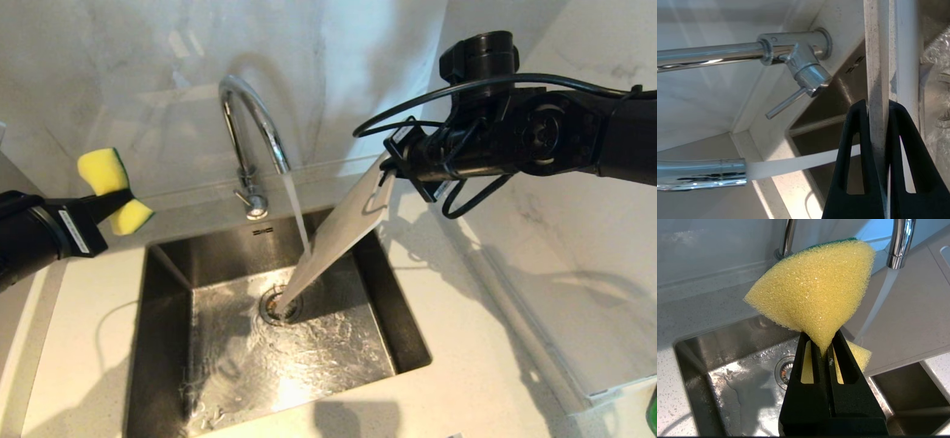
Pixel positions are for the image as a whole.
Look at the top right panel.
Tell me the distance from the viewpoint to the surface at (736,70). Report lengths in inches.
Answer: 21.5 inches
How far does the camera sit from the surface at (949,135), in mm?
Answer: 498 millimeters
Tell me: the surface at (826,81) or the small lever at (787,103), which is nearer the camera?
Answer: the surface at (826,81)
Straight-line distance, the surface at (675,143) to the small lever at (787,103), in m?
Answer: 0.327 meters
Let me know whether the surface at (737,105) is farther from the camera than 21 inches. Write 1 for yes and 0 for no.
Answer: 1
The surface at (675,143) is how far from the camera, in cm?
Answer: 73.1 centimeters
